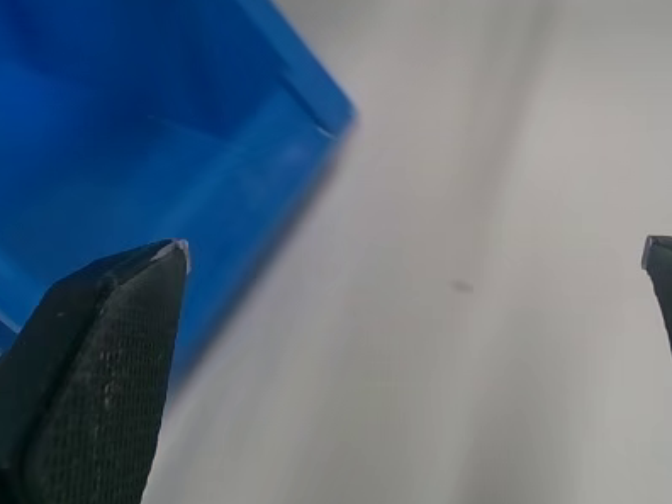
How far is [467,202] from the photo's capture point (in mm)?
242

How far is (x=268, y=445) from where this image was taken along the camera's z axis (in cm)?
19.4

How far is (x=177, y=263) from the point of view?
10.1cm

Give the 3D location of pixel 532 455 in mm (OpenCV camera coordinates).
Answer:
(53, 55, 184)

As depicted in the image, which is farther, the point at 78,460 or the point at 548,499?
the point at 548,499

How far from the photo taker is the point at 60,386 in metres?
0.065

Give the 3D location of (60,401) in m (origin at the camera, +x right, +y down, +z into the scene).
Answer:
(-0.026, 0.014, 0.064)

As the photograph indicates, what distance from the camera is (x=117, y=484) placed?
0.075 metres

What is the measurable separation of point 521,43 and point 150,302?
25.7 cm

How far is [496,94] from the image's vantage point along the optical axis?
27.7 centimetres

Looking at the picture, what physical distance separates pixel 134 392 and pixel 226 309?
0.142m

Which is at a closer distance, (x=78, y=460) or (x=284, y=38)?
(x=78, y=460)

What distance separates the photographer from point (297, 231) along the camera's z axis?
0.238m

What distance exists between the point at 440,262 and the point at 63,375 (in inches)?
6.79

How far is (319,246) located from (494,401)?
7.9 centimetres

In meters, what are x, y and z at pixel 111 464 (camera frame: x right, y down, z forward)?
(-0.024, 0.022, 0.073)

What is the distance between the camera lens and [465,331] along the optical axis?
209 millimetres

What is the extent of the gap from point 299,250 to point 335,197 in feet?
0.085

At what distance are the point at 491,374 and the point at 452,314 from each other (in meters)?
0.023

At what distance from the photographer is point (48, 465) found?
6.2 centimetres
